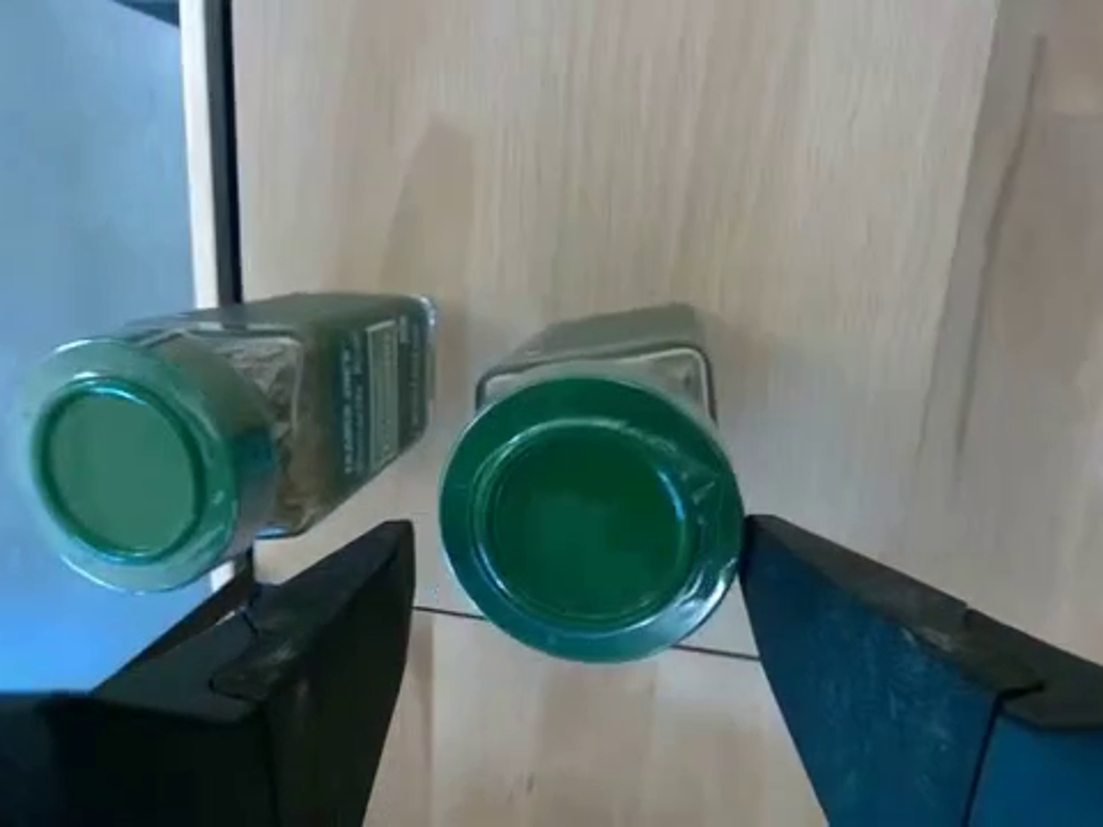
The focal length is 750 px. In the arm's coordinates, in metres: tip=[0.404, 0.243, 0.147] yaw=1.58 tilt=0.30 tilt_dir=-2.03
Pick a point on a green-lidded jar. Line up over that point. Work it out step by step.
Green-lidded jar: pixel (589, 518)
Spot straight below the gripper: (583, 549)
Offset right in the image ≈ 0.001 m
Offset up in the image ≈ 0.006 m
Image right, in the arm's axes = (cos(yaw), sin(yaw)) = (cos(1.58), sin(1.58)) = (-0.009, 1.000)
Image up, in the arm's axes = (-sin(yaw), cos(yaw)) = (-1.000, -0.009)
Move = offset right * image right + offset up * image up = 0.001 * (-0.009, 1.000) + 0.006 * (-1.000, -0.009) = (-0.006, 0.001) m
Goal = tip + move = (0.404, 0.243) + (-0.006, 0.001) = (0.398, 0.244) m
Distance to move = sqrt((-0.006)^2 + 0.001^2) = 0.006 m
Lined up before moving (within 0.02 m)? 0.006 < 0.02, so yes
